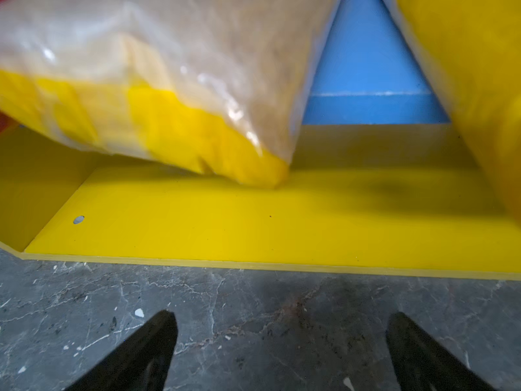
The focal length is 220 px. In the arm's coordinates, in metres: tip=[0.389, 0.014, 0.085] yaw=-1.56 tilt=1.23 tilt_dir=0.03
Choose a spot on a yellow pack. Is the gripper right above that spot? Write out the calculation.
Yellow pack: at (507, 118)
Spot straight below the gripper: (279, 320)
Offset right in the image ≈ 0.052 m
Offset up in the image ≈ 0.014 m
Image right, in the arm's axes = (cos(yaw), sin(yaw)) = (cos(-1.56), sin(-1.56)) = (0.011, -1.000)
Image up, in the arm's axes = (-sin(yaw), cos(yaw)) = (1.000, 0.011)
Move = offset right · image right + offset up · image up = 0.052 · (0.011, -1.000) + 0.014 · (1.000, 0.011) = (0.015, -0.052) m
Target = tip + move = (0.389, 0.014) + (0.015, -0.052) = (0.404, -0.038) m
Length of the move = √(0.015² + (-0.052)²) = 0.054 m
Lined up (within 0.02 m)? 0.054 ≥ 0.02, so no
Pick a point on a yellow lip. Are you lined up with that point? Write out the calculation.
Yellow lip: at (253, 230)
Spot straight below the gripper: (279, 320)
Offset right in the image ≈ -0.027 m
Offset up in the image ≈ 0.091 m
Image right, in the arm's axes = (cos(yaw), sin(yaw)) = (cos(-1.56), sin(-1.56)) = (0.011, -1.000)
Image up, in the arm's axes = (-sin(yaw), cos(yaw)) = (1.000, 0.011)
Move = offset right · image right + offset up · image up = -0.027 · (0.011, -1.000) + 0.091 · (1.000, 0.011) = (0.091, 0.028) m
Target = tip + move = (0.389, 0.014) + (0.091, 0.028) = (0.480, 0.042) m
Length of the move = √(0.091² + 0.028²) = 0.095 m
Lined up (within 0.02 m)? 0.095 ≥ 0.02, so no
